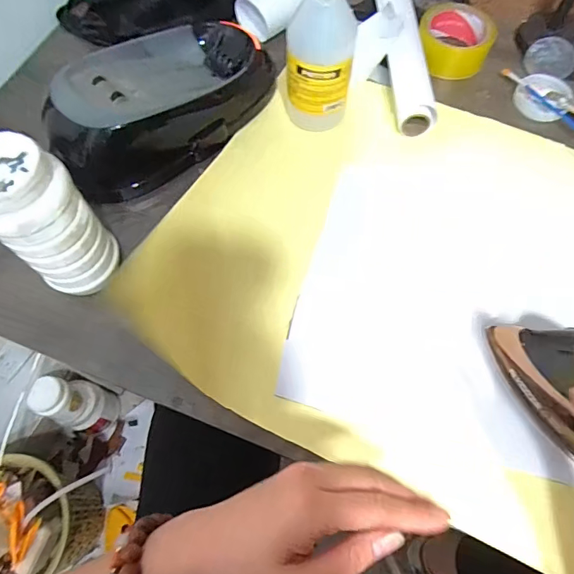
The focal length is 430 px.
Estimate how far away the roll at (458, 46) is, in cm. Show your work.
Edge pixels: (455, 3), (455, 80)
Actual size: about 10.6 cm
Size in the image = 80 - 3 = 77 px
Distance from the camera = focal length * actual size / size in the image = 430 * 10.6 / 77 = 59.2 cm
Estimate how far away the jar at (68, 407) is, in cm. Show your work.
Edge pixels: (32, 386), (117, 422)
Actual size: about 21.6 cm
Size in the image = sqrt((117 - 32)^2 + (422 - 386)^2) = 92 px
Distance from the camera = focal length * actual size / size in the image = 430 * 21.6 / 92 = 101.0 cm
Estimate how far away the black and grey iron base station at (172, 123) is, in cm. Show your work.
Edge pixels: (53, 154), (260, 45)
Actual size: about 27.5 cm
Size in the image = sqrt((260 - 53)^2 + (154 - 45)^2) = 234 px
Distance from the camera = focal length * actual size / size in the image = 430 * 27.5 / 234 = 50.5 cm
